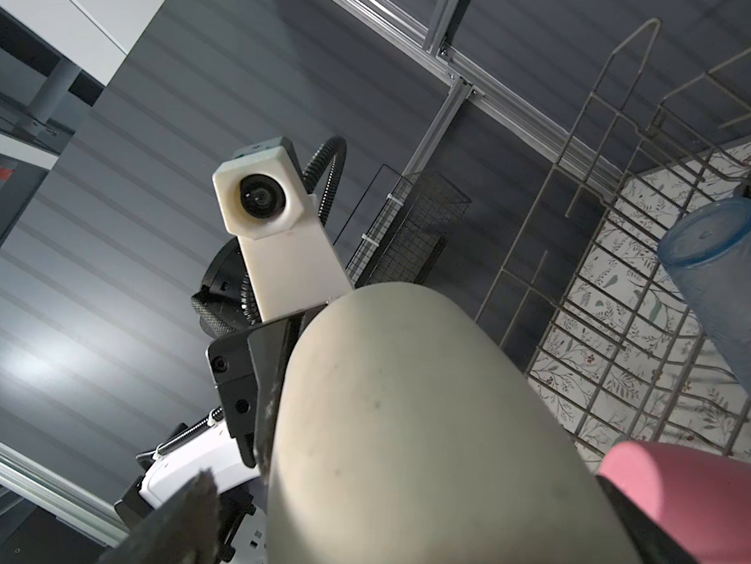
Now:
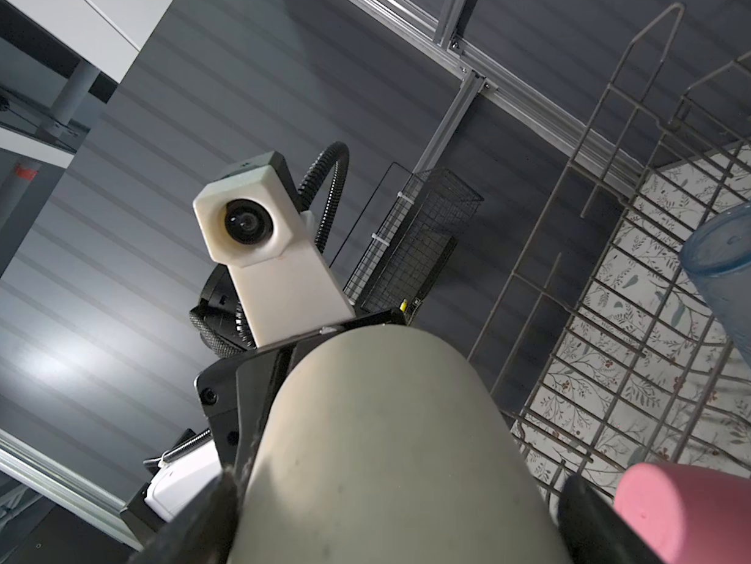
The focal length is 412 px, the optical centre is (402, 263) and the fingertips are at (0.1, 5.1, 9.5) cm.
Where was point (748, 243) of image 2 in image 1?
[717, 237]
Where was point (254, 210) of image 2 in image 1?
[267, 185]
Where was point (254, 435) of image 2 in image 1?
[274, 384]
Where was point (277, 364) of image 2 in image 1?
[288, 329]
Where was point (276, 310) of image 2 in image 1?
[283, 285]
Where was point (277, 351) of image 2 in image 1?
[287, 320]
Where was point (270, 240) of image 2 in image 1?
[282, 214]
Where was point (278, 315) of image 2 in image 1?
[285, 289]
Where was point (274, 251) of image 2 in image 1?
[285, 225]
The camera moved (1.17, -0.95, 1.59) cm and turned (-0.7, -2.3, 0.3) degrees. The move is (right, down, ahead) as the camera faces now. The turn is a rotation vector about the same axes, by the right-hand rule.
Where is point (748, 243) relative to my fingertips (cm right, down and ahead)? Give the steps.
Match in image 1: (717, 237)
Lens distortion: small
Without the rotation = (717, 237) rotated by (0.7, 2.3, -0.3) degrees = (744, 229)
Shift in y = 229 - 243 = -14 px
Pixels from centre = 229 - 263 = -34 px
Depth = (focal length * move down - pixels from centre * move ahead) / shift = (412 * (-0.95) - (-34) * 1.59) / (-14) = (-391.4 - (-54.06)) / (-14) = -337.34 / (-14) = 24.1 cm
Right of the camera ≈ 20.4 cm
Down from the camera ≈ -1.1 cm
Offset = (right, down, depth) - fingertips = (20.4, -1.1, 24.1) - (0.1, 5.1, 9.5) = (20.3, -6.2, 14.6) cm
Would the fingertips close on that exact spot? no
